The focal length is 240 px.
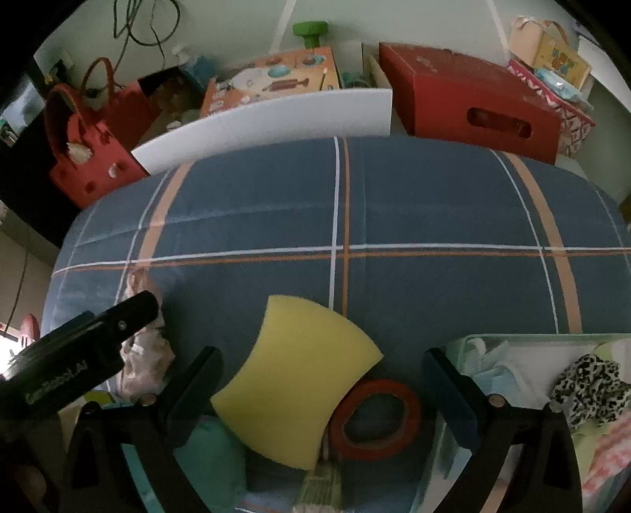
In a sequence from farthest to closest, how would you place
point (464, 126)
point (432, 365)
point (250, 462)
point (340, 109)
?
point (464, 126) > point (340, 109) > point (250, 462) > point (432, 365)

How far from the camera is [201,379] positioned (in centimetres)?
8.4

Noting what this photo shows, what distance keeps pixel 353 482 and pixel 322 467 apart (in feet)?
0.089

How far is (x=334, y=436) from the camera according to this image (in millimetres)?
128

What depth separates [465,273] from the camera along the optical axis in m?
0.167

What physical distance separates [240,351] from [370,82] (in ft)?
1.581

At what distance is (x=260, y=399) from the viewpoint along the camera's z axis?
0.127 meters

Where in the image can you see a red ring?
[375,420]

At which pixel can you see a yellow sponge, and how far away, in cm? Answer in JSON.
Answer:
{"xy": [298, 377], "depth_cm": 12.9}

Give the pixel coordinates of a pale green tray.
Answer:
(525,339)

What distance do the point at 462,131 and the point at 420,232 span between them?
0.855ft

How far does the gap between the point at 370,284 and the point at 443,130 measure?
0.995 feet

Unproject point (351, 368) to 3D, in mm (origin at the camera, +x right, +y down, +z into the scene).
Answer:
(17, 50, 128)

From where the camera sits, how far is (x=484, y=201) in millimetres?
190

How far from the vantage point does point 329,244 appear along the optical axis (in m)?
0.192

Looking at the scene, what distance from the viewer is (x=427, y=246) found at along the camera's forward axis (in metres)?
0.180

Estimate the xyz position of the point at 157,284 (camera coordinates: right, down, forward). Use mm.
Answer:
(-162, 6, 202)

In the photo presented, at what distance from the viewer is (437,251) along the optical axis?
0.177 metres

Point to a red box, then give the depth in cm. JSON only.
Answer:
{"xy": [469, 103], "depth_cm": 24.5}

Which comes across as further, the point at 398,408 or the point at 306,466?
the point at 398,408

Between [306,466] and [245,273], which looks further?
[245,273]

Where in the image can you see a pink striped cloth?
(609,460)

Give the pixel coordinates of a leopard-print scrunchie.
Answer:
[590,385]
